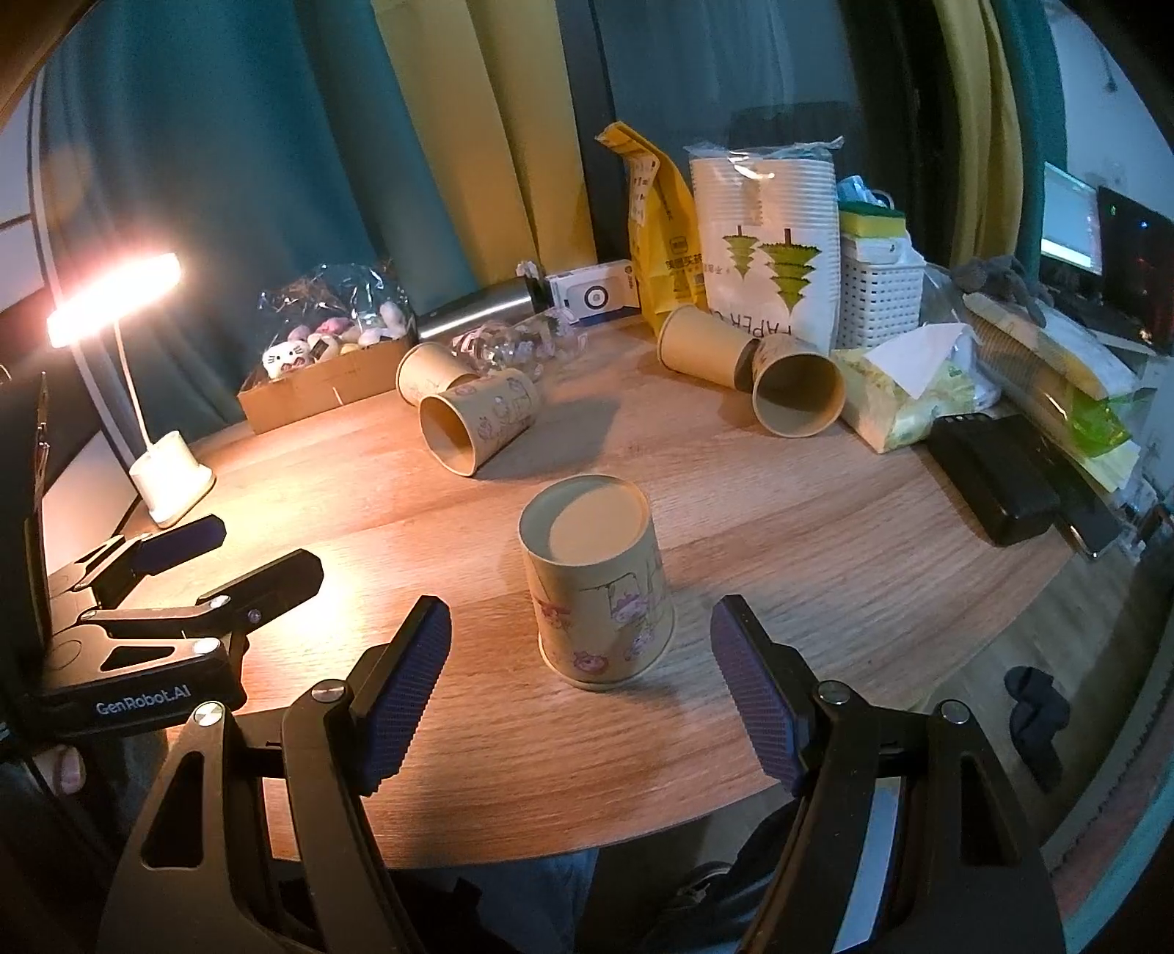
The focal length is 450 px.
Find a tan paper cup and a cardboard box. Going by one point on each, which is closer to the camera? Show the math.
Tan paper cup: pixel (599, 579), depth ≈ 16.5 cm
Cardboard box: pixel (322, 382), depth ≈ 49.6 cm
Comparison: 16.5 < 49.6
Answer: tan paper cup
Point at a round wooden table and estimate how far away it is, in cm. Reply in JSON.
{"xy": [807, 535], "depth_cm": 25.3}
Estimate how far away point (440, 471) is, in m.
0.371
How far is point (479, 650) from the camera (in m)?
0.231
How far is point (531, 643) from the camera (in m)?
0.230
